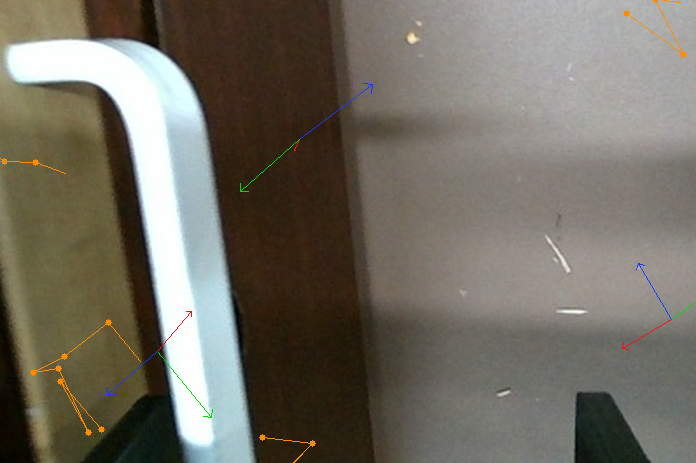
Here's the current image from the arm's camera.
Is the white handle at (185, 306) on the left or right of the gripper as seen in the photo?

left

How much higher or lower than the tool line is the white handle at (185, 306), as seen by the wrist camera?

4cm up

